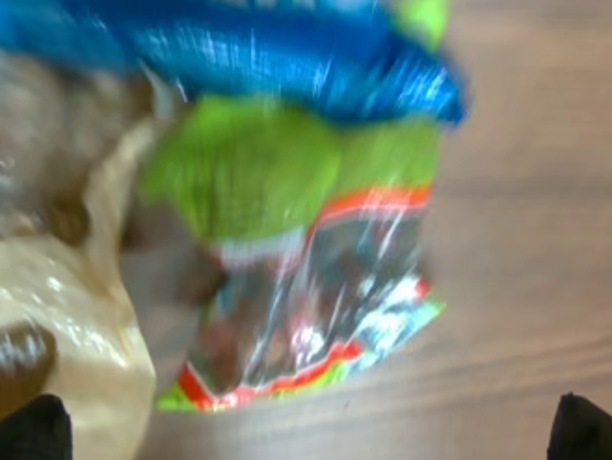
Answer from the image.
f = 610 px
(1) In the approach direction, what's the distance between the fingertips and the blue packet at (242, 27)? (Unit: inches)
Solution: 5.3 in
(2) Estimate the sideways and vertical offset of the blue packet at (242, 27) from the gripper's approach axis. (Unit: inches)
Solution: left: 0.7 in and up: 1.6 in
